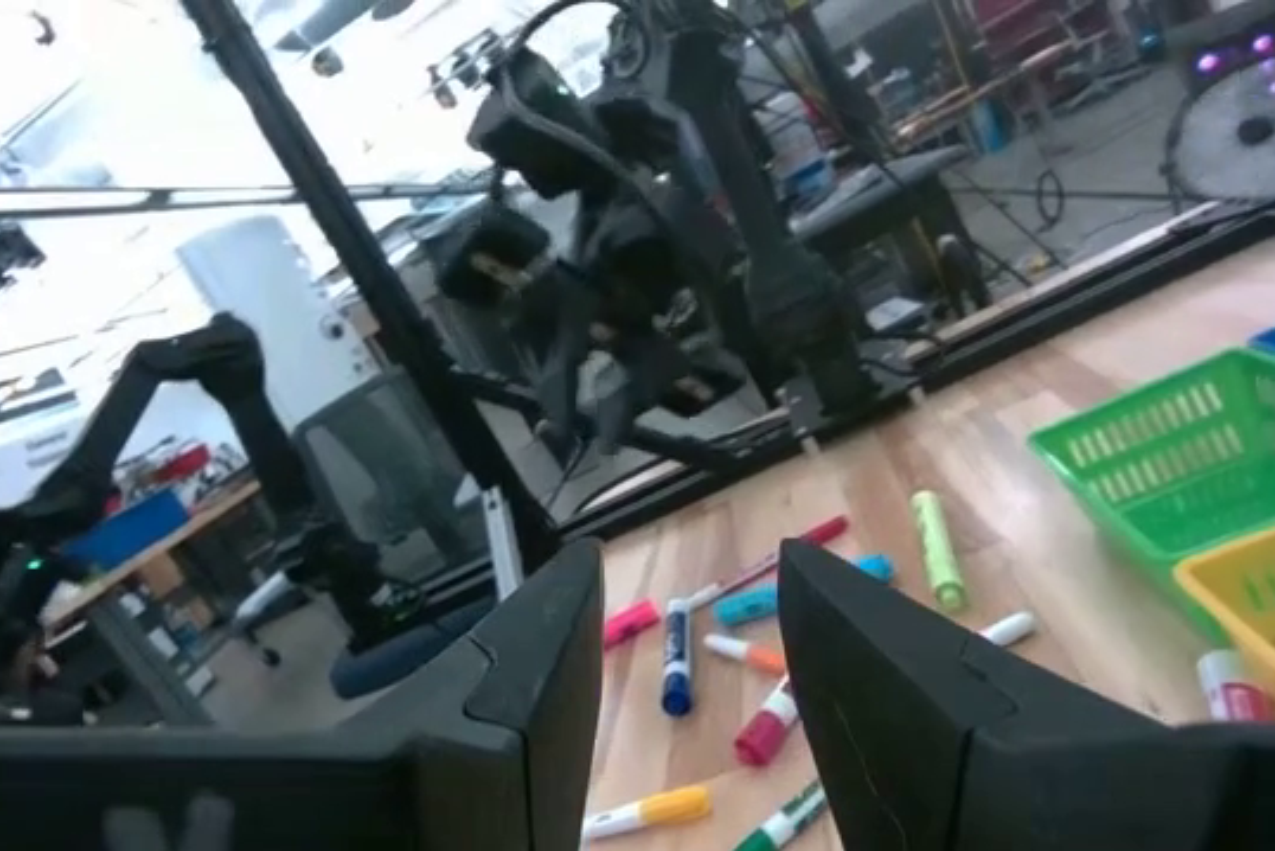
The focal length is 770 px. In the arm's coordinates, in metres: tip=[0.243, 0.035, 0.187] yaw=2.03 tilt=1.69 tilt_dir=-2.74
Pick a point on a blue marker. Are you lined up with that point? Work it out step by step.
Blue marker: pixel (678, 615)
Spot straight below the gripper: below the picture
Offset right in the picture ≈ -0.063 m
Offset up in the picture ≈ 0.397 m
Picture right, in the arm's axes = (cos(yaw), sin(yaw)) = (cos(2.03), sin(2.03)) = (-0.443, 0.896)
Picture up, in the arm's axes = (-sin(yaw), cos(yaw)) = (-0.896, -0.443)
Move = offset right * picture right + offset up * picture up = -0.063 * (-0.443, 0.896) + 0.397 * (-0.896, -0.443) = (-0.328, -0.232) m
New position = tip + move = (0.243, 0.035) + (-0.328, -0.232) = (-0.085, -0.197) m
Length of the move = sqrt((-0.328)^2 + (-0.232)^2) = 0.402 m
Lined up (within 0.02 m)? 0.402 >= 0.02, so no
